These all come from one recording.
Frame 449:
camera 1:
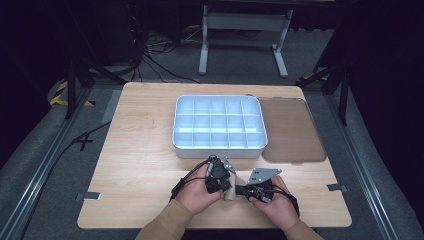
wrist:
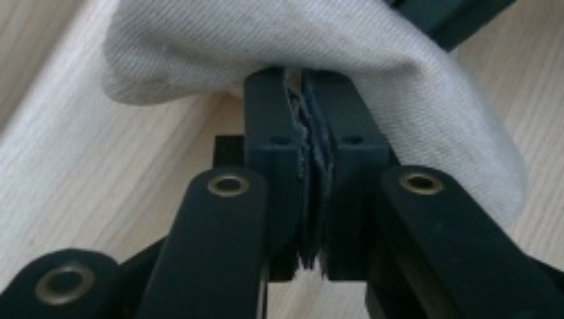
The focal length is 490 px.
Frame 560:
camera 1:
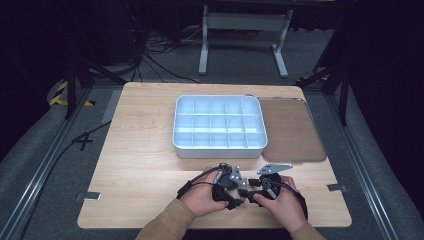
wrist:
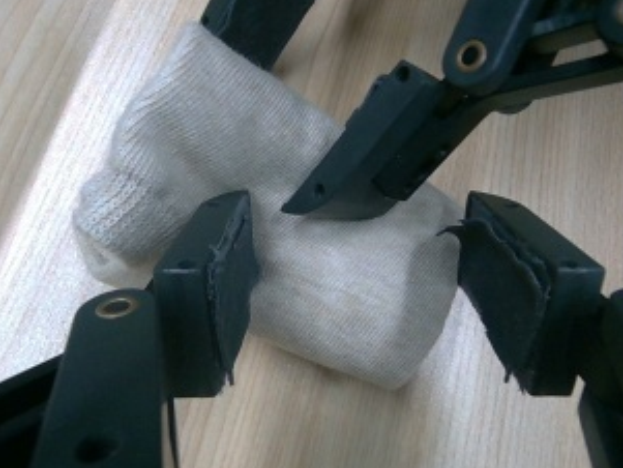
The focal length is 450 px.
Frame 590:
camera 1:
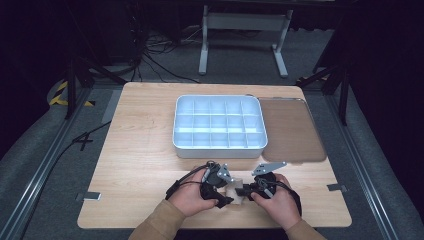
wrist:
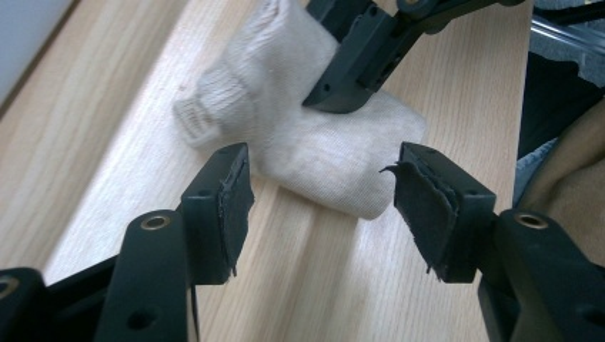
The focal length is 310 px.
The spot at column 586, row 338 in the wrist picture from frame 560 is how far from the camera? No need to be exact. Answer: 6 cm
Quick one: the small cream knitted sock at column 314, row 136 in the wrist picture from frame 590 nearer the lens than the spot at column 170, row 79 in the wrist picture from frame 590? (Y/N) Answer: Y
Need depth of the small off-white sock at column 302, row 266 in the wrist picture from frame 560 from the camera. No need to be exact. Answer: 9 cm
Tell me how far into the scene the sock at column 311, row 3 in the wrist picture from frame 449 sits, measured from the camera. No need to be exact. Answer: 9 cm
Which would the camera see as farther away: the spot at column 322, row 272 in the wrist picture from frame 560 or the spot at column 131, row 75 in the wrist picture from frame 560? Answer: The spot at column 131, row 75 in the wrist picture from frame 560
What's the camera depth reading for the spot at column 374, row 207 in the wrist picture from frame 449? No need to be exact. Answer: 8 cm
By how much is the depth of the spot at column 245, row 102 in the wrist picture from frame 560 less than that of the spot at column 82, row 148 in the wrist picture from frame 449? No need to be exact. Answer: 4 cm
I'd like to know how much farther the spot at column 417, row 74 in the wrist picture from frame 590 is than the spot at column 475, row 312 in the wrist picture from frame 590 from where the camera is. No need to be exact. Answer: 3 cm
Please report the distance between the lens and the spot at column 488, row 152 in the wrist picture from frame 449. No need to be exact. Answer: 9 cm
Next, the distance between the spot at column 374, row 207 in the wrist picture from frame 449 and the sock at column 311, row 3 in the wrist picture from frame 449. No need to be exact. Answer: 4 cm
